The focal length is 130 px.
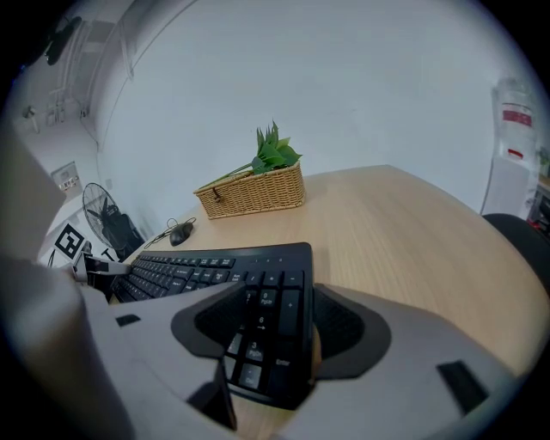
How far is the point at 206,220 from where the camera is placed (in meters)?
0.391

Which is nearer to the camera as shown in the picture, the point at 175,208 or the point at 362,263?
the point at 362,263

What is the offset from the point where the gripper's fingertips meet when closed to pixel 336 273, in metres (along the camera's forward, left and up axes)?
(0.017, -0.070, -0.005)

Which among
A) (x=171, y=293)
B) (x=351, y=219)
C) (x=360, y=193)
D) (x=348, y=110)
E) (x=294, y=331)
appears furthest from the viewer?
(x=348, y=110)

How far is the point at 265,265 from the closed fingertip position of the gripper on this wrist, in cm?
1.8

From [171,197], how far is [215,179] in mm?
496

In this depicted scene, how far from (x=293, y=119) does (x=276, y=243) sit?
489mm

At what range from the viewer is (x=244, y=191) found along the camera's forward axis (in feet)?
0.976

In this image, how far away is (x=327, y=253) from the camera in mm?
151

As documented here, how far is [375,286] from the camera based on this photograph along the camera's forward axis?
9.6 centimetres

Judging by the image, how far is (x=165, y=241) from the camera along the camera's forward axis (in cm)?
35.4

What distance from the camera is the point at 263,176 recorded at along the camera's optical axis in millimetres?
265

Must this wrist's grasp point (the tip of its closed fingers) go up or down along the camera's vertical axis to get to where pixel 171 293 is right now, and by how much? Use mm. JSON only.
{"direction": "down", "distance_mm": 31}

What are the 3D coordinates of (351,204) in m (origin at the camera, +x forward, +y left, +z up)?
(0.232, -0.146, 0.027)

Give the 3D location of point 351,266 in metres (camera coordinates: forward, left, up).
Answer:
(0.125, -0.080, -0.052)

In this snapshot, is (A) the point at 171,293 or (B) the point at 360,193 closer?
(A) the point at 171,293

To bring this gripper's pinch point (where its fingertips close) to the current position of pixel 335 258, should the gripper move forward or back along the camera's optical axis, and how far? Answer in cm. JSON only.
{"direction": "forward", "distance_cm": 3.5}

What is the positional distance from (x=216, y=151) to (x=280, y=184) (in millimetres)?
506

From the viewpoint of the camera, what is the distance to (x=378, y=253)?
0.411 feet

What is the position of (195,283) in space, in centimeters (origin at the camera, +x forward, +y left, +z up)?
(11.8, 8.7, -6.9)

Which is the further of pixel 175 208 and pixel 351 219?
pixel 175 208

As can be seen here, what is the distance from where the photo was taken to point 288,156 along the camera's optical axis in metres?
0.311

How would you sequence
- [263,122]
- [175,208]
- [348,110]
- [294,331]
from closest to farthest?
[294,331] → [348,110] → [263,122] → [175,208]

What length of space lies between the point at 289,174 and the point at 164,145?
900 millimetres

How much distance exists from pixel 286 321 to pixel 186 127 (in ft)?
2.843

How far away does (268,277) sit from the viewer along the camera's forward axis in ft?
0.371

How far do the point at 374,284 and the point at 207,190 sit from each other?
0.386 metres
